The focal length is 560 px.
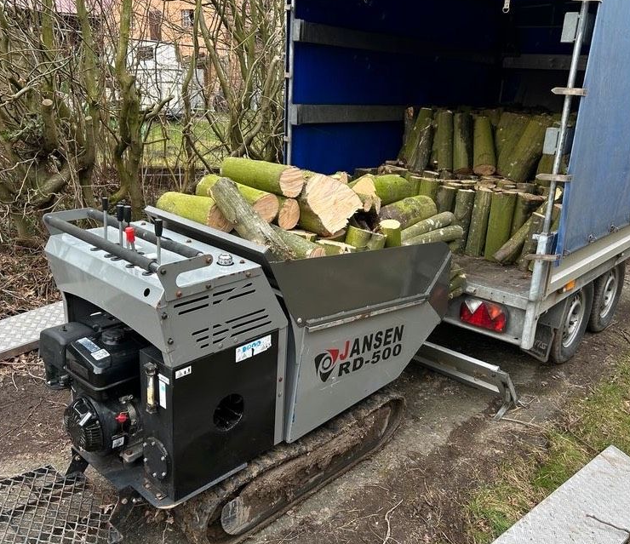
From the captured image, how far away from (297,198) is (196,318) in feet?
4.25

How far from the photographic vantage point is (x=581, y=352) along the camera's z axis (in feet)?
16.7

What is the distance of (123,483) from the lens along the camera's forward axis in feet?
8.30

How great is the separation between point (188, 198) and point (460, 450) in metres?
2.33

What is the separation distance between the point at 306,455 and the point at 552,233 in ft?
6.30

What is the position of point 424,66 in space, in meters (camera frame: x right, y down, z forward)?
(1.12, -2.11, 5.80)

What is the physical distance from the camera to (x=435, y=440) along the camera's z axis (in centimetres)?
373

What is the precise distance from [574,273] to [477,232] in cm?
95

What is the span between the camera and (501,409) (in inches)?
158

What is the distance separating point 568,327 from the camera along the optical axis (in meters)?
4.68

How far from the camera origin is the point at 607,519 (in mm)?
3016

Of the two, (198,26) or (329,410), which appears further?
(198,26)

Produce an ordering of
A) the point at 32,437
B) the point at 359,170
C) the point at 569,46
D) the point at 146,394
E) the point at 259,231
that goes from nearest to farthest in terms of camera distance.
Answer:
the point at 146,394 → the point at 259,231 → the point at 32,437 → the point at 359,170 → the point at 569,46

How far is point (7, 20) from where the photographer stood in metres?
5.12

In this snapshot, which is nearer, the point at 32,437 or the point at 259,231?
the point at 259,231

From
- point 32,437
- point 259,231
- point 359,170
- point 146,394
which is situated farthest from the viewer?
point 359,170

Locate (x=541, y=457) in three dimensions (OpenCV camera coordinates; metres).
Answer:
(1.45, 1.19, 3.60)

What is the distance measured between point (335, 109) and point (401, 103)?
3.67ft

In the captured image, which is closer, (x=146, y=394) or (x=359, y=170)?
(x=146, y=394)

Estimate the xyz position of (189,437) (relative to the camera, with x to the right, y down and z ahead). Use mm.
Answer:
(-526, 692, 2362)

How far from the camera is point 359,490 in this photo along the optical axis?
3.21m

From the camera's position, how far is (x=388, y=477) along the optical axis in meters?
3.34

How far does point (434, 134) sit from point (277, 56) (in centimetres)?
267
